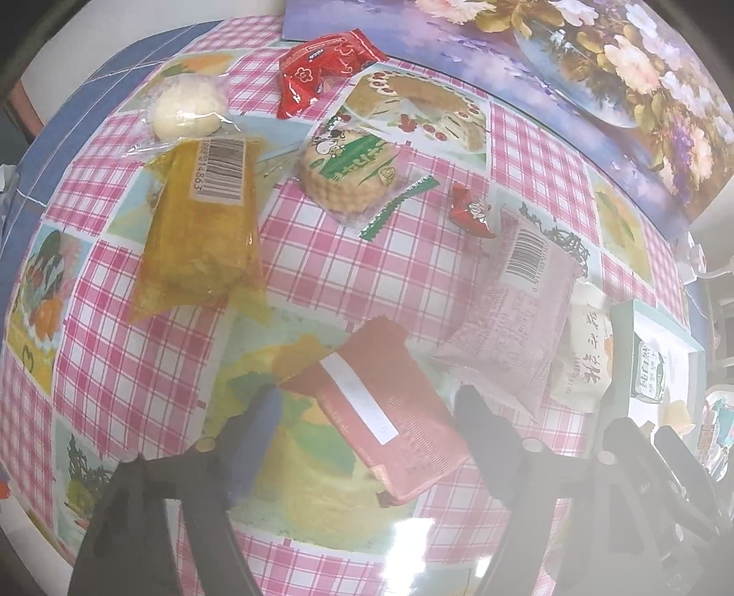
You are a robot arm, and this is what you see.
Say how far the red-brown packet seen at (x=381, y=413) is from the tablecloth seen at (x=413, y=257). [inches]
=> Estimated: 3.2 inches.
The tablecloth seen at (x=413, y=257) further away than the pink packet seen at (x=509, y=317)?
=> Yes
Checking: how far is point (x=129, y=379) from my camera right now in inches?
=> It's roughly 4.3 inches from the lens.
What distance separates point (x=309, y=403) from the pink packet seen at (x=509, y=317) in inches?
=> I get 3.8 inches.
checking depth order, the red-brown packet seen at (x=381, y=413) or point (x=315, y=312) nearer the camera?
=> The red-brown packet seen at (x=381, y=413) is closer to the camera.
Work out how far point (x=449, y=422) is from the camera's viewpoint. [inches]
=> Depth: 4.0 inches.
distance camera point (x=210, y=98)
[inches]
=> Looks like 4.7 inches.
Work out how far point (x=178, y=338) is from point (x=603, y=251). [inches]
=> About 12.3 inches, straight-line.
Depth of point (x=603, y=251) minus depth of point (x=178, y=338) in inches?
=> 2.2 inches farther.
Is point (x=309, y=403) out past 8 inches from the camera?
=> No
